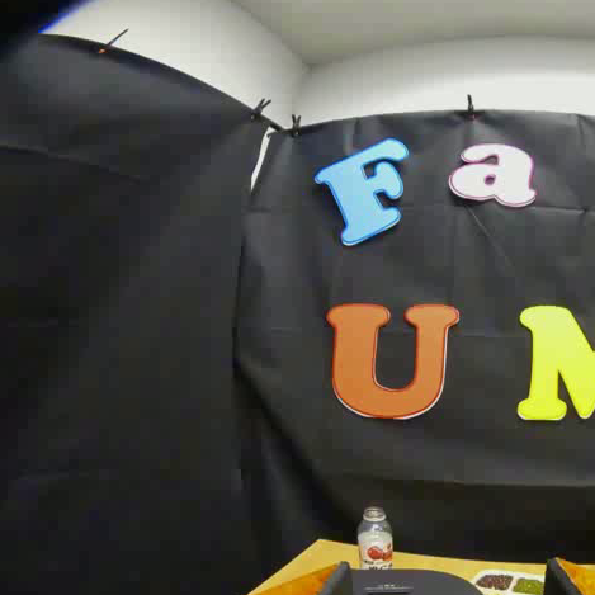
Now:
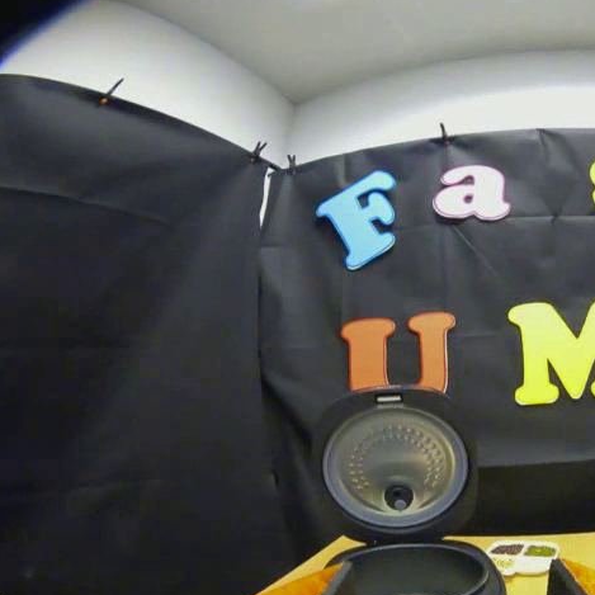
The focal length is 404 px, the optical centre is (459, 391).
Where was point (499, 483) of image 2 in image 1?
[489, 505]
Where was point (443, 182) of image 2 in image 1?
[463, 158]
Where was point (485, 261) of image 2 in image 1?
[500, 253]
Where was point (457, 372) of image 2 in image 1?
[455, 375]
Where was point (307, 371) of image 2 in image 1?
[286, 357]
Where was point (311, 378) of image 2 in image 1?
[289, 366]
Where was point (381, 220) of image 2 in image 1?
[387, 193]
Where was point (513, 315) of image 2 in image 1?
[525, 317]
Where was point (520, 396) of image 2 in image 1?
[524, 409]
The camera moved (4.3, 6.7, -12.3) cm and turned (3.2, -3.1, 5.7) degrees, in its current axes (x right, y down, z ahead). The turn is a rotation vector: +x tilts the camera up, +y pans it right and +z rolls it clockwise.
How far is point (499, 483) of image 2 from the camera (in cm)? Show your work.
Same point in image 1: (489, 505)
Lens distortion: too large to triangulate
Depth by eye ~ 100.6 cm
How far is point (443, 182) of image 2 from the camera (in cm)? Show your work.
Same point in image 1: (463, 158)
Lens distortion: too large to triangulate
Depth by eye ~ 111.0 cm
